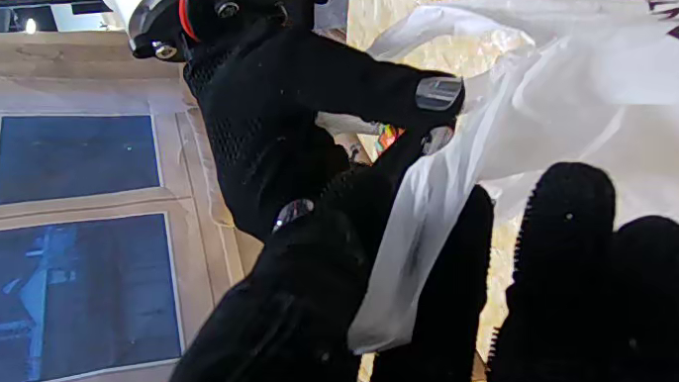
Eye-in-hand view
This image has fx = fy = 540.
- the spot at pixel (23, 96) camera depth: 93.2 centimeters
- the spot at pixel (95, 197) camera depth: 73.0 centimeters
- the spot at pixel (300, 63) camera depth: 21.3 centimeters
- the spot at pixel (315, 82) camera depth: 21.0 centimeters
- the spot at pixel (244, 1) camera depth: 25.1 centimeters
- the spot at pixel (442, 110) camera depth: 19.7 centimeters
